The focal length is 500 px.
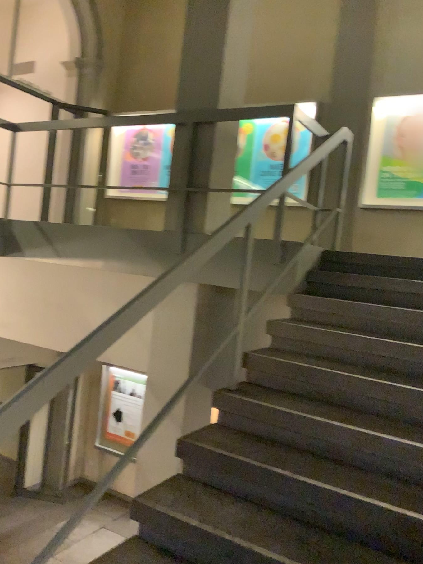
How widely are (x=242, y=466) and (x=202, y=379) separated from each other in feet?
5.64

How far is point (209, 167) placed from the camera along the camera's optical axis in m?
3.67

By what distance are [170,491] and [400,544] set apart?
88 cm

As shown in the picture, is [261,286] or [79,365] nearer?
[79,365]

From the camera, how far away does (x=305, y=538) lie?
5.90 feet

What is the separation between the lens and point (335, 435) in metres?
2.16

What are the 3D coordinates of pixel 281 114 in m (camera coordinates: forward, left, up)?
(3.44, -0.49, 1.17)

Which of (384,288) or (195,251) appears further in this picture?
(384,288)

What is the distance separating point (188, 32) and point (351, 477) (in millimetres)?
3188

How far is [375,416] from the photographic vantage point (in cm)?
226

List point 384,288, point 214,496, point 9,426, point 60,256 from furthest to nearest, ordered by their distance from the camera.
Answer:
1. point 60,256
2. point 384,288
3. point 214,496
4. point 9,426

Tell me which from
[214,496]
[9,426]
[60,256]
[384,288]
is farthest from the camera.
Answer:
[60,256]

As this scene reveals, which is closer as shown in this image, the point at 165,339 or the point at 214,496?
the point at 214,496

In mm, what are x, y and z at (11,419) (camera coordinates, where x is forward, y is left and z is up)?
(1361, 543, -373)

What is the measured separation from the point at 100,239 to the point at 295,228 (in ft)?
5.40

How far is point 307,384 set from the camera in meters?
2.52

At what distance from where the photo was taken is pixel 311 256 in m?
3.54

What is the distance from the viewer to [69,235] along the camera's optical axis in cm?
433

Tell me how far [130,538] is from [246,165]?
2717 millimetres

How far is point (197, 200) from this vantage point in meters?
3.73

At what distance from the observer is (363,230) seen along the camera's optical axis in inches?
148

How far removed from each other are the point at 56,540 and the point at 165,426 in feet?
6.70

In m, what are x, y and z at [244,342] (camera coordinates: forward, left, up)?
(3.71, -0.25, -0.45)
